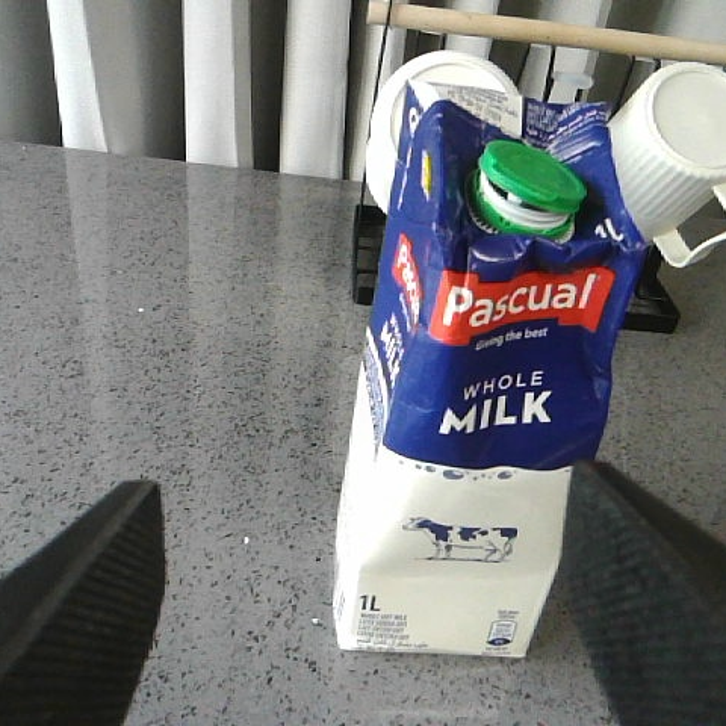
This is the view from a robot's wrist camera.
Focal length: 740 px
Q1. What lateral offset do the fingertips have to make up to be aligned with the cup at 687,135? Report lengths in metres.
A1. 0.175 meters to the right

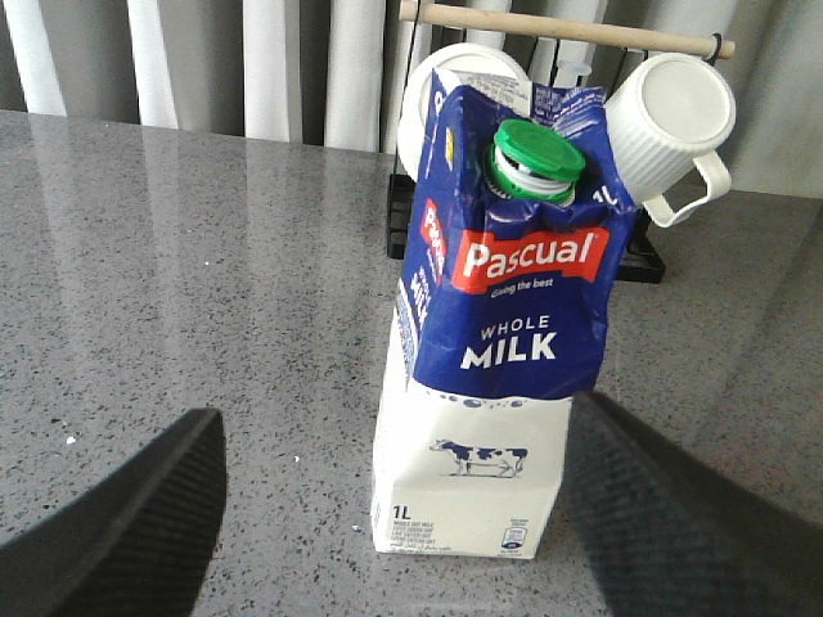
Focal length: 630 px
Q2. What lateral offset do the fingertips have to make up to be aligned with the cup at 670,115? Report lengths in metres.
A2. 0.174 meters to the right

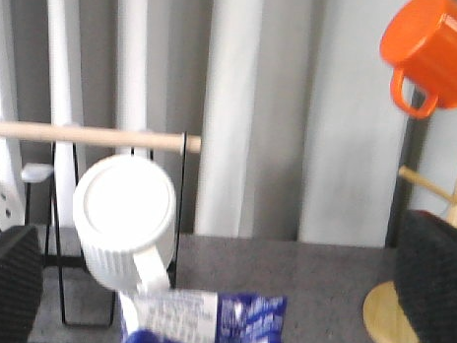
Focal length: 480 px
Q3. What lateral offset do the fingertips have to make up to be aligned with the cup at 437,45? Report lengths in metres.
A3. 0.159 meters to the right

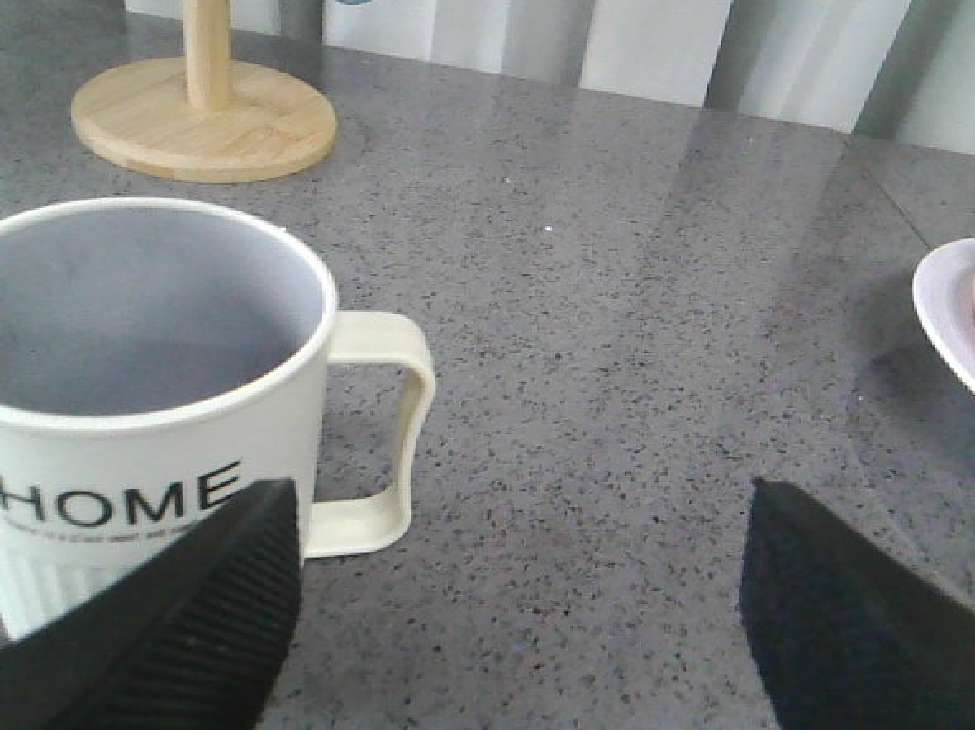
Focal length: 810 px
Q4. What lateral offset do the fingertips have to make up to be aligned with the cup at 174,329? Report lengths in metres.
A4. 0.097 meters to the left

